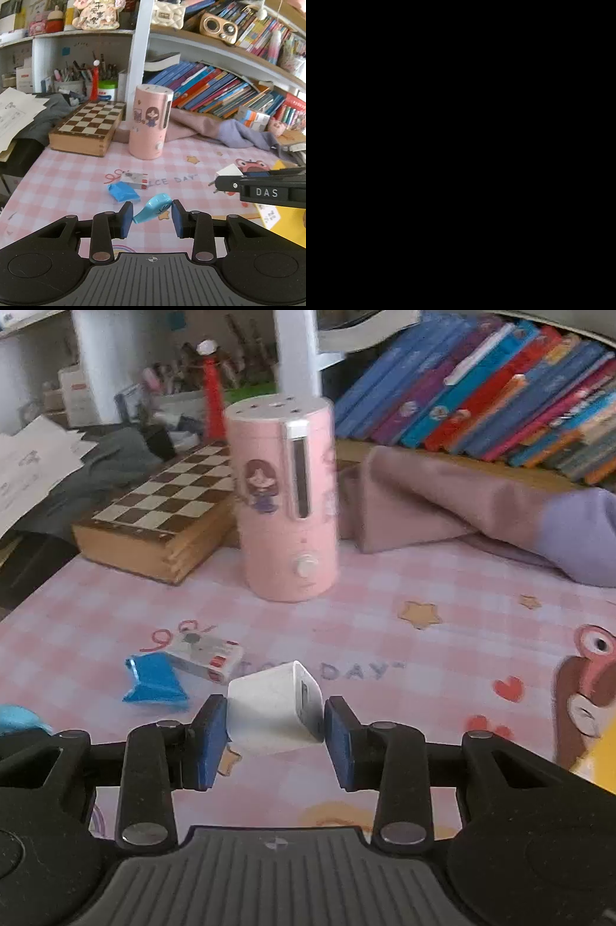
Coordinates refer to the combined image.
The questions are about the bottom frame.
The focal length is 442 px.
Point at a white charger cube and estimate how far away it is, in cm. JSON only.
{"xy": [275, 716], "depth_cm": 12.6}
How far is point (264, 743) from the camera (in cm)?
12.9
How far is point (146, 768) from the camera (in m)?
0.075
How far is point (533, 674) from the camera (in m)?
0.298
